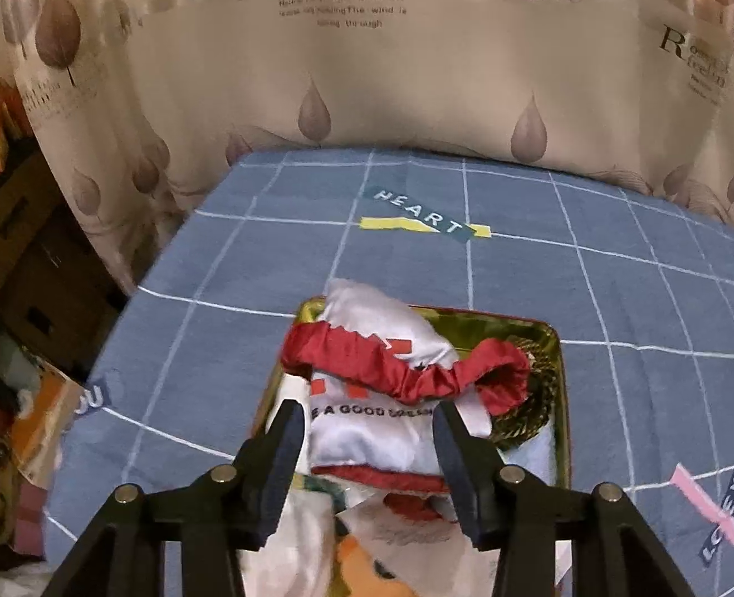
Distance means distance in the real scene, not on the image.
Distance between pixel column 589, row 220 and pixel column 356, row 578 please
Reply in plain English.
They're about 42.4 centimetres apart.
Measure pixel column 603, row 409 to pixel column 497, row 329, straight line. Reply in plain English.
I get 11.5 centimetres.
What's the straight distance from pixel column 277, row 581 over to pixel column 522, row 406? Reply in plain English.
About 15.7 centimetres.
